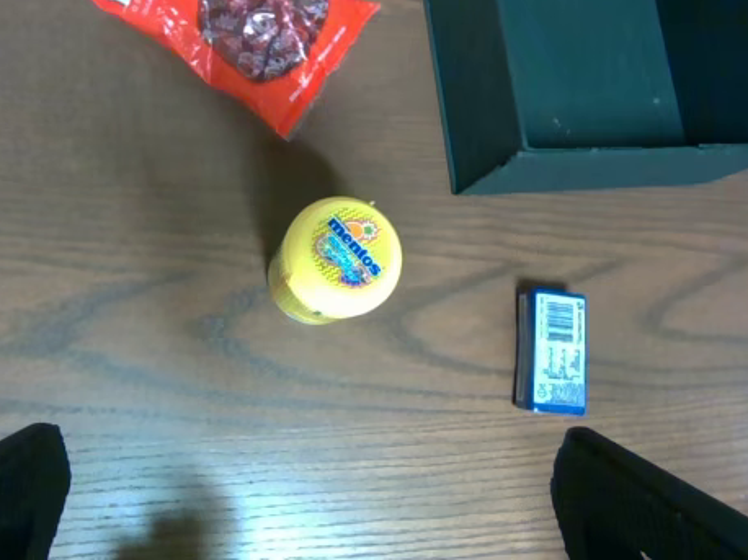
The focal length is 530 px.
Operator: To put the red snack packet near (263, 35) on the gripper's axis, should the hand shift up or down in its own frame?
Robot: You'd move up.
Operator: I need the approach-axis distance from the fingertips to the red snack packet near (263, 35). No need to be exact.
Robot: It's 28 centimeters.
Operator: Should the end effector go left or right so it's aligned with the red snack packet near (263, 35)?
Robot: Left, no doubt.
